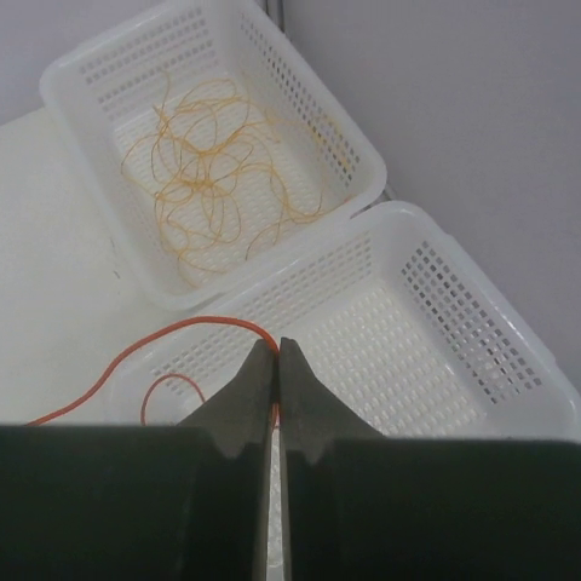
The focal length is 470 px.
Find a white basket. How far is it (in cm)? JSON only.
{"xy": [102, 90], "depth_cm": 57.7}
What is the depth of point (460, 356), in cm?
47.9
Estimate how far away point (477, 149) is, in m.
0.41
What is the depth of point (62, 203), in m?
0.60
